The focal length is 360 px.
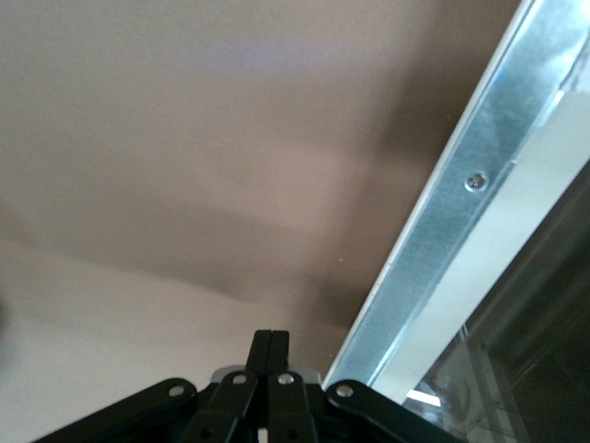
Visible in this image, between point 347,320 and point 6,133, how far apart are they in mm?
197

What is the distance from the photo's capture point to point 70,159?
0.174 m

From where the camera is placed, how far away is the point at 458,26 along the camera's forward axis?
126 millimetres

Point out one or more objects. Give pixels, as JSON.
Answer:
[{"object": "dark glass", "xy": [545, 324]}]

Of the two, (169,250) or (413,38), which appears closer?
(413,38)

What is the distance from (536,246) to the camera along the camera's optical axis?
0.160 m

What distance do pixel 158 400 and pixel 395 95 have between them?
0.132m

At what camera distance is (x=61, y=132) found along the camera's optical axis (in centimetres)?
16.7

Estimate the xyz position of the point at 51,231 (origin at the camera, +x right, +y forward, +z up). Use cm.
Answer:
(-13.5, 19.8, -0.6)

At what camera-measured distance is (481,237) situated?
0.152m

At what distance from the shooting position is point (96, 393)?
0.273 m

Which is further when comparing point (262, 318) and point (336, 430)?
point (262, 318)

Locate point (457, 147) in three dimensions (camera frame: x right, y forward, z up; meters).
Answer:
(0.056, 0.122, 0.026)

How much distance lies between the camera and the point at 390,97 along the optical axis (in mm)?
141

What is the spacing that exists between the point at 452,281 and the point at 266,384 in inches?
3.87

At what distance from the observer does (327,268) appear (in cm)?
18.6

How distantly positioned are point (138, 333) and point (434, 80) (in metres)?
0.222

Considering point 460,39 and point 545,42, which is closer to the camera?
point 545,42
